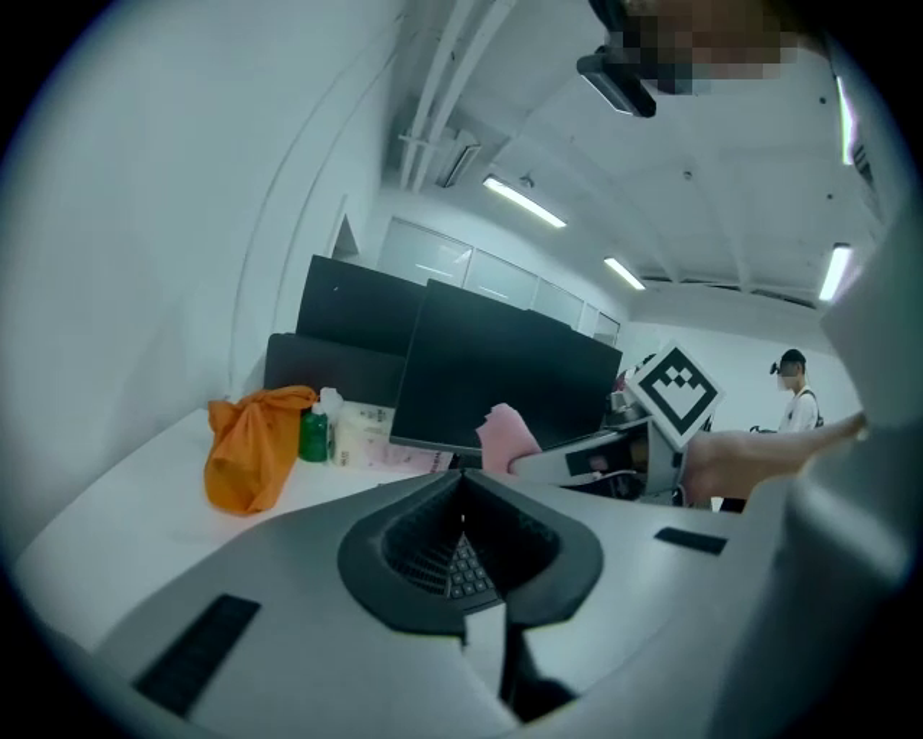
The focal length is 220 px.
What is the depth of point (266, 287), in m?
0.676
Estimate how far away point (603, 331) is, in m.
4.059
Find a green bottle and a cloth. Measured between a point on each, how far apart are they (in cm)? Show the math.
Green bottle: at (315, 432), depth ≈ 41.0 cm
Cloth: at (505, 435), depth ≈ 20.5 cm
Difference in the image plane ≈ 36.3 cm
Depth difference = 41.0 − 20.5 = 20.5 cm
Total distance = √(difference in the image plane² + depth difference²) = √(36.3² + 20.5²) = 41.7 cm
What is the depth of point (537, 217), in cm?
297.7
